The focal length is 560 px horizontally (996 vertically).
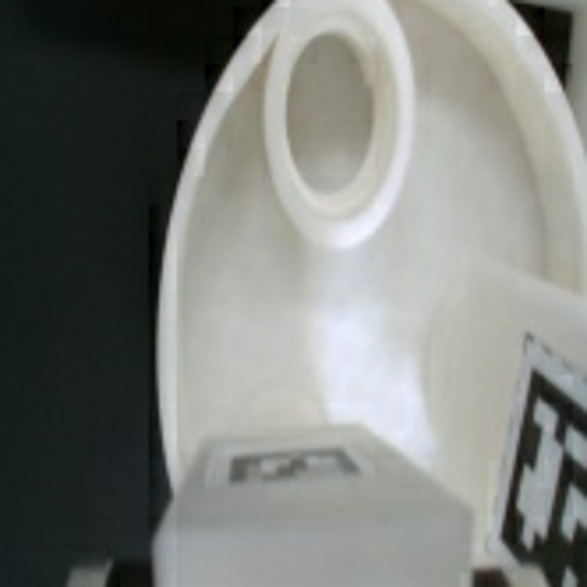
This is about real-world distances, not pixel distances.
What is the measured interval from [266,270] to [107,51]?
0.174 ft

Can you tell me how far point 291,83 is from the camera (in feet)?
0.474

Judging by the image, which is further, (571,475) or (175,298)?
(175,298)

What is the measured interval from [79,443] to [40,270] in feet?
0.096

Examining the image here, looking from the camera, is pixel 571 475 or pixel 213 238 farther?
pixel 213 238

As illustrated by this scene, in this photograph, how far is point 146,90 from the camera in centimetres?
14.8

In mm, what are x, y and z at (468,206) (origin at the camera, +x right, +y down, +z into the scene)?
(46, -13, 151)

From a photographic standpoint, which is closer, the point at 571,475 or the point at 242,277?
the point at 571,475

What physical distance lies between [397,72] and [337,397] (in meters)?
0.051

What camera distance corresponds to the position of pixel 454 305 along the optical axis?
153 millimetres

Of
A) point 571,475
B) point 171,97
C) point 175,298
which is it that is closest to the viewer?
point 571,475

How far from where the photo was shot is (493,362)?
0.431ft

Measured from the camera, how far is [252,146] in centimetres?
14.3

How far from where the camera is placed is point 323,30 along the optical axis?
139mm

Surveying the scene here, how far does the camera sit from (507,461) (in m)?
0.121

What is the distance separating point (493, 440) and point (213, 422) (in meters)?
0.069

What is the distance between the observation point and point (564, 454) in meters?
0.105

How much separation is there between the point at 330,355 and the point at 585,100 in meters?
0.074

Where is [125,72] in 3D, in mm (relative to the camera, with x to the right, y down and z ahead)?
(-45, -33, 147)

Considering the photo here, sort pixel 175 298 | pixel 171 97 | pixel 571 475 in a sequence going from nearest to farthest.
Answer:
pixel 571 475
pixel 175 298
pixel 171 97

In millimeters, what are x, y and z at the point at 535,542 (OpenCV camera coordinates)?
(47, 27, 110)

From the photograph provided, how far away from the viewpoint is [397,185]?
14.1cm

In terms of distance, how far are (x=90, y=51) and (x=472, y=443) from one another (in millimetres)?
112
